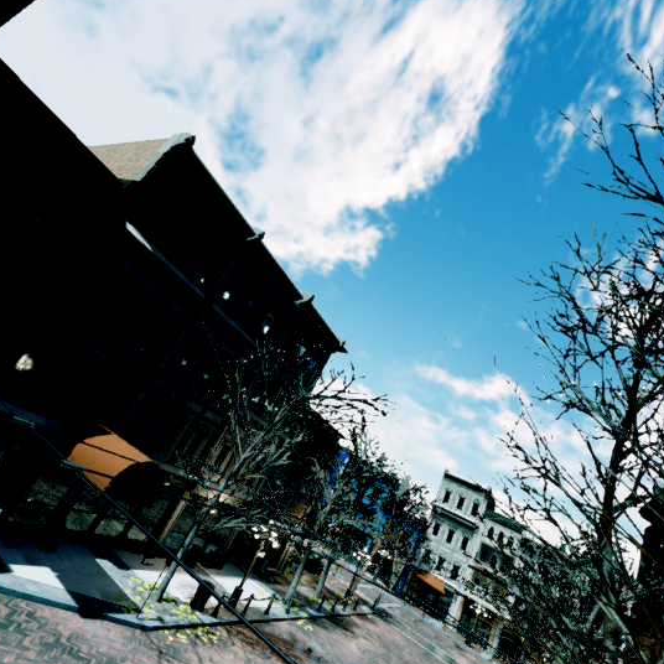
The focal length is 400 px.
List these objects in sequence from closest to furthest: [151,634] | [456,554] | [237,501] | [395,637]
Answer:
[151,634]
[237,501]
[395,637]
[456,554]

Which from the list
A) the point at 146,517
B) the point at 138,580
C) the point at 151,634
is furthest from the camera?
the point at 146,517

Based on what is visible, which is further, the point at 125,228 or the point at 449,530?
the point at 449,530

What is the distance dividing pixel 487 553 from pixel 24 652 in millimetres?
44777

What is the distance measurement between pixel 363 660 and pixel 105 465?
54.8 feet

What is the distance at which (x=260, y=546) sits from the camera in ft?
57.1

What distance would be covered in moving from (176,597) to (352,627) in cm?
1378

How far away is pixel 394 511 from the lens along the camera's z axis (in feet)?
102

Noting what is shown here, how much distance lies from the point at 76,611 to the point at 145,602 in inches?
75.9

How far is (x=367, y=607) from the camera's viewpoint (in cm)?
3048

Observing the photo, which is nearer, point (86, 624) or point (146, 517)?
point (86, 624)

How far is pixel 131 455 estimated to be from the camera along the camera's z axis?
476 inches

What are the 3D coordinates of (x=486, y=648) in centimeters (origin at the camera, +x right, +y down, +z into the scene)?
(1472, 3031, 3935)

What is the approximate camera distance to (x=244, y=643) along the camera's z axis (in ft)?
49.1

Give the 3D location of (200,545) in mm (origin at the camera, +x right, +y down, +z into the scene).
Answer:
(-6438, 10325, 19387)

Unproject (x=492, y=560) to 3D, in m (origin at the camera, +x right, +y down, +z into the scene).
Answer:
(16.81, 24.00, 42.93)

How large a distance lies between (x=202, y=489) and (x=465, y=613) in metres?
36.4

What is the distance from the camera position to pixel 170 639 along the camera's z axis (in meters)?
12.5

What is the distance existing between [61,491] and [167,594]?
5.51 m

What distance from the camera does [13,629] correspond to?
9.40 m

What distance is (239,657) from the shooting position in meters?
13.8

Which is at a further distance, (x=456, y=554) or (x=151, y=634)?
(x=456, y=554)

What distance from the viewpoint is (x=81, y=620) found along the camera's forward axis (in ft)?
36.5
